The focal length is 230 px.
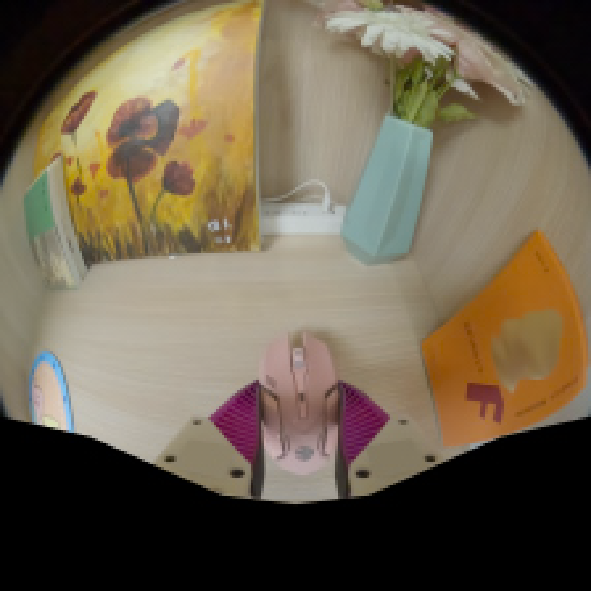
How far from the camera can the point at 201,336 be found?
0.777 feet

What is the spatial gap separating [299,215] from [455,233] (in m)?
0.22

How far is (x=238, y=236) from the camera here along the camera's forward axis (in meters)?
0.28

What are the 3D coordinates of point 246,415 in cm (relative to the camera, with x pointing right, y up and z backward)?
(-2.6, -6.4, -10.9)

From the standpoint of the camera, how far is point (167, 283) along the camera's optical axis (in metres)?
0.28

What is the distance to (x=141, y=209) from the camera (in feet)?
0.79

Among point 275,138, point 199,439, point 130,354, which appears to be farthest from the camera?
point 275,138

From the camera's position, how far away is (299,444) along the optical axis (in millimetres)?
128

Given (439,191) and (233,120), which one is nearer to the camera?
(233,120)

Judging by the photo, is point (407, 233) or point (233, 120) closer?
point (233, 120)

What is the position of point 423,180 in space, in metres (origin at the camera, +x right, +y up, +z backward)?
(0.135, 0.121, -0.195)

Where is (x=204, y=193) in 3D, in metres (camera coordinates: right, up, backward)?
(-0.108, 0.119, -0.240)

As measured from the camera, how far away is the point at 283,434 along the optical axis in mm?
128

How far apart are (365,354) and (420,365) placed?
71 millimetres

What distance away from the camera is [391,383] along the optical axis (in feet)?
0.71

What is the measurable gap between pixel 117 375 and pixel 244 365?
162 millimetres

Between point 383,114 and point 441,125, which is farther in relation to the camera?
point 383,114

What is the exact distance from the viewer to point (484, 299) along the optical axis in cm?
15.0

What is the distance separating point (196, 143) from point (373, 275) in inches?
10.91

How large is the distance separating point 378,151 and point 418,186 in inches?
2.19

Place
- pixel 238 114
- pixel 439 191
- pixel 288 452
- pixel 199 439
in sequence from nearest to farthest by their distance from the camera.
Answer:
1. pixel 199 439
2. pixel 288 452
3. pixel 238 114
4. pixel 439 191

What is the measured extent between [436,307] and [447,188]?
0.16m

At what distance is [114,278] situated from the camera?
0.28 meters
